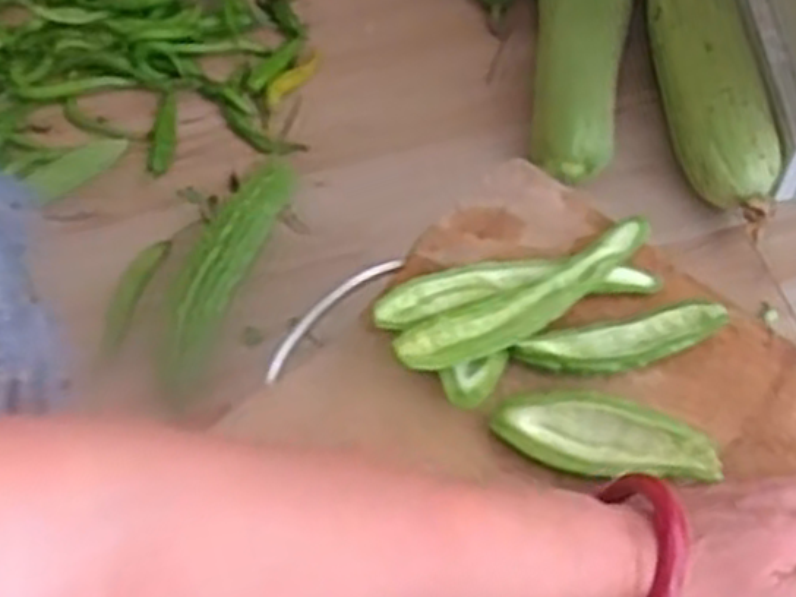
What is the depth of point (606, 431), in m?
0.54
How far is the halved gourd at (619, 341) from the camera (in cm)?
57.6
